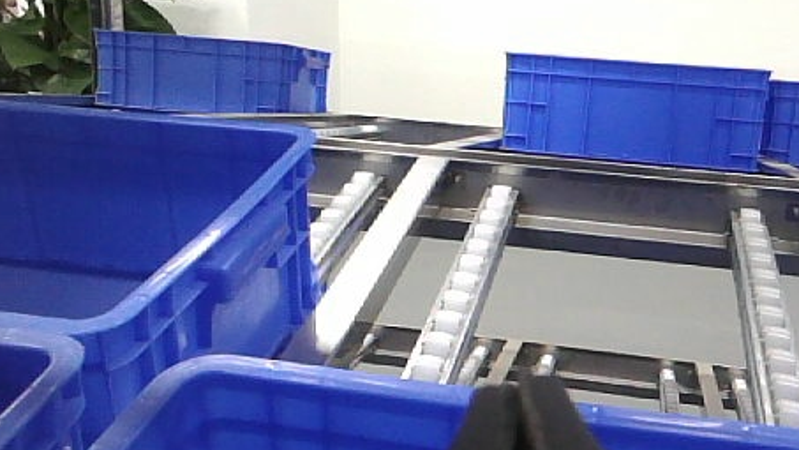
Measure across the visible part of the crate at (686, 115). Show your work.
Actual size ≈ 42.0 cm
Edges: (506, 100), (763, 121)
Apparent size = √((763 − 506)² + (121 − 100)²) = 258 px
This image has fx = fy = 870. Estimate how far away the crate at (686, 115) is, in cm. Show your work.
Depth = focal length × actual size ÷ apparent size = 870 × 42.0 ÷ 258 = 141.6 cm
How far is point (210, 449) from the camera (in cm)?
44.7
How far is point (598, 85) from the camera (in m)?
1.44
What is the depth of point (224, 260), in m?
0.57
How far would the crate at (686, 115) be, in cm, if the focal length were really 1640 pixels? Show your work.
Depth = focal length × actual size ÷ apparent size = 1640 × 42.0 ÷ 258 = 267.0 cm
